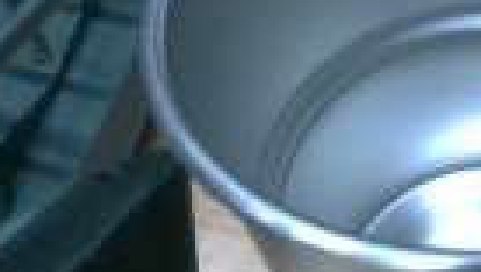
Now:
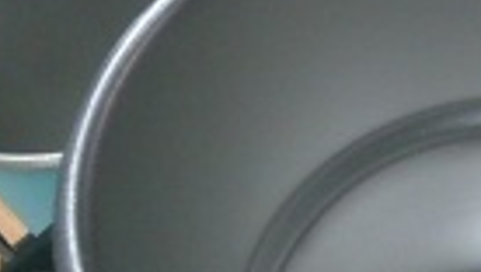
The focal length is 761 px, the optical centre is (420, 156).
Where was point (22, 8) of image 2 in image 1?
out of view
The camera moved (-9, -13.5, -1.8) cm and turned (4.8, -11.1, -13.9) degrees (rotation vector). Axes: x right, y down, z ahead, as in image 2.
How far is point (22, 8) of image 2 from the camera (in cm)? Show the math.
Match in image 1: out of view, so can't triangulate
Estimated depth ≈ 19.0 cm
